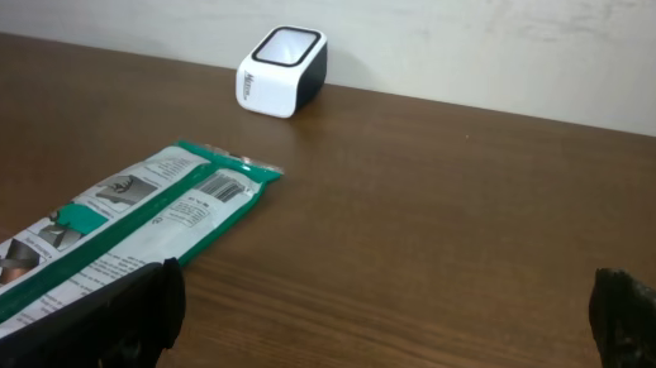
**From the wrist camera view, how far is the barcode from the fingertips?**
roughly 31.3 cm

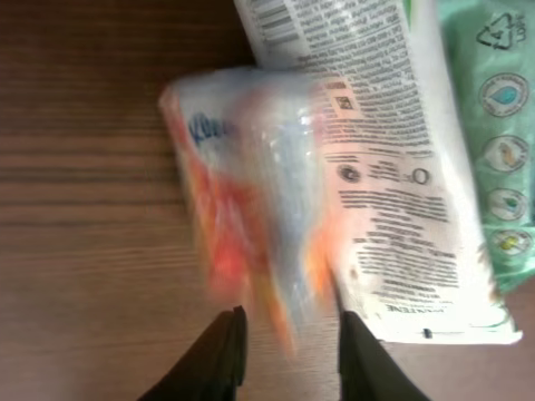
**From the wrist camera view, how far is the pale-green packet located at 529,48 from the fingertips?**
roughly 10.6 cm

